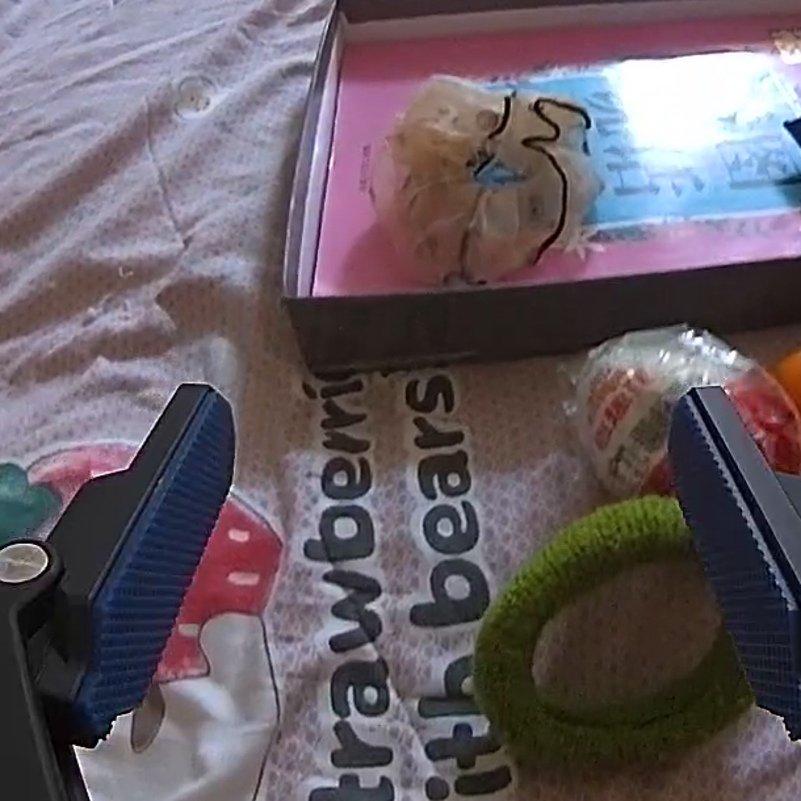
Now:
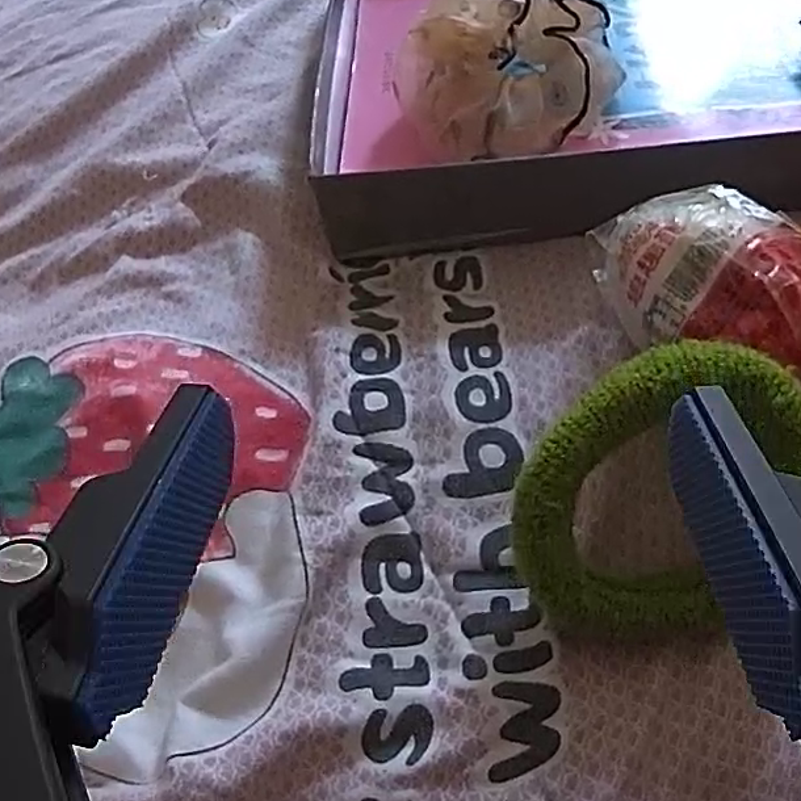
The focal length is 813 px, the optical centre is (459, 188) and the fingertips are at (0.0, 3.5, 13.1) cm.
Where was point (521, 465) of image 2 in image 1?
[485, 599]
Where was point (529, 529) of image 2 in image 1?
[489, 674]
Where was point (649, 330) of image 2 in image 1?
[614, 476]
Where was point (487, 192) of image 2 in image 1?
[460, 315]
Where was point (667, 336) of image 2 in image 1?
[631, 487]
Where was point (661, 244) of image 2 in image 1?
[628, 394]
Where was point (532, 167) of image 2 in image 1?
[505, 295]
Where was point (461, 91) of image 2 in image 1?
[438, 202]
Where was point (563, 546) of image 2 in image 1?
[522, 688]
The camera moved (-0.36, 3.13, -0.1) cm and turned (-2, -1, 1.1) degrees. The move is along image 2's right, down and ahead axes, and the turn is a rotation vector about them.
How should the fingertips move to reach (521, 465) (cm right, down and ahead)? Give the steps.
Match in image 1: (485, 599)
Lens distortion: too large to triangulate
Depth by eye: about 21.1 cm
Right of the camera: about 1.7 cm
Down from the camera: about 7.5 cm
From the fingertips = (right, down, depth) - fingertips = (1.7, 7.5, 21.1) - (0.0, 3.5, 13.1) = (1.7, 4.0, 8.0) cm
Would the fingertips close on that exact spot? no
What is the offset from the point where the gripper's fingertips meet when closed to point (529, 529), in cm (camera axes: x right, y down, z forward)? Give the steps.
Match in image 1: (489, 674)
Lens distortion: too large to triangulate
Depth by eye: about 17.3 cm
Right of the camera: about 1.6 cm
Down from the camera: about 7.8 cm
From the fingertips = (right, down, depth) - fingertips = (1.6, 7.8, 17.3) - (0.0, 3.5, 13.1) = (1.6, 4.3, 4.2) cm
Would the fingertips close on that exact spot? no
